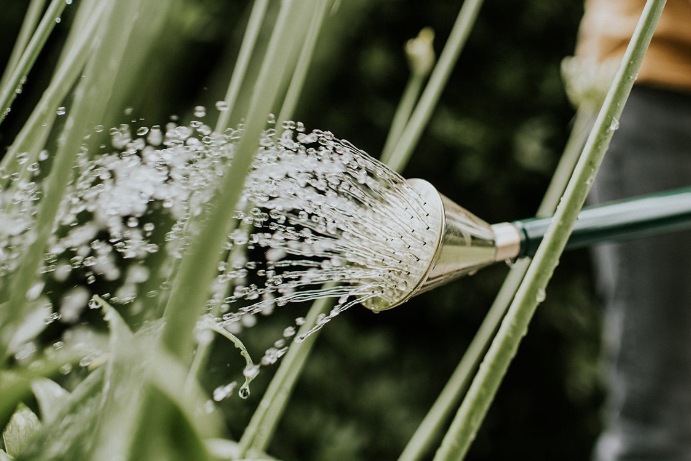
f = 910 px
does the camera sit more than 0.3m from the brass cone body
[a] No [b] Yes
[b]
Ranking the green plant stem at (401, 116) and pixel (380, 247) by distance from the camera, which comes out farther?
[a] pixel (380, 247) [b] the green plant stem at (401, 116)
[b]
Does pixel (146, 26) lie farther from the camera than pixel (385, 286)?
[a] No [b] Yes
[a]
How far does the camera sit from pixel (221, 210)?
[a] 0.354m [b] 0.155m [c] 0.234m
[a]
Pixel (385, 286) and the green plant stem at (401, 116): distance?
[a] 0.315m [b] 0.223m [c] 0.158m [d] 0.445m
[b]
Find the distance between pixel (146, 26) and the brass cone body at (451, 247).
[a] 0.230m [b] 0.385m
[a]
